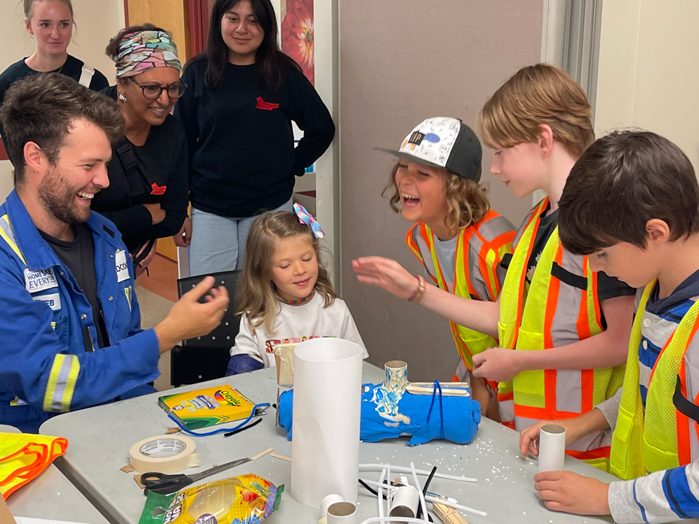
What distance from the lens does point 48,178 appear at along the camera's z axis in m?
1.84

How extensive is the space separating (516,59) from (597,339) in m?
1.22

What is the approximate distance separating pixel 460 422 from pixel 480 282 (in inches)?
24.5

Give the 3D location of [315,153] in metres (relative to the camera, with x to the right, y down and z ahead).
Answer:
(-0.15, -0.49, 3.27)

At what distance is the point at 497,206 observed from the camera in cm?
263

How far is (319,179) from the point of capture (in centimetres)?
345

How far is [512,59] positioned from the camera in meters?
2.45

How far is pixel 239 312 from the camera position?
2.19m

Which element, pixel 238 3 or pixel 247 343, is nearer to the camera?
pixel 247 343

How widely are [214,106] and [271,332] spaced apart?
125cm

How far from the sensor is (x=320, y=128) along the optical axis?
10.6ft

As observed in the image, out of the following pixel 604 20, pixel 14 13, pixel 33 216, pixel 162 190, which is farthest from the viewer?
pixel 14 13

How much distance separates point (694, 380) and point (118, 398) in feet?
4.51

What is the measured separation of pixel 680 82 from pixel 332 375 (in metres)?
1.83

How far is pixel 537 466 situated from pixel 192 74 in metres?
2.32

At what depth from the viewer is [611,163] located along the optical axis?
1.19m

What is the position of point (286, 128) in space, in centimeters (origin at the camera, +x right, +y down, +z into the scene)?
(-27, -58, 312)

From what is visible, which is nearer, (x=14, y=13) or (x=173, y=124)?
(x=173, y=124)

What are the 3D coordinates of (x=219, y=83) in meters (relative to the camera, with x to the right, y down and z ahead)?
(-0.54, -0.74, 3.01)

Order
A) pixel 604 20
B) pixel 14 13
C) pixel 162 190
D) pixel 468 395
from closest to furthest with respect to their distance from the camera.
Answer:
1. pixel 468 395
2. pixel 604 20
3. pixel 162 190
4. pixel 14 13

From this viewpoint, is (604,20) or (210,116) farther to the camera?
(210,116)

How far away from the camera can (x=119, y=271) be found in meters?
1.99

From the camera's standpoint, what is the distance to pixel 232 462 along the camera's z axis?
1.38 m
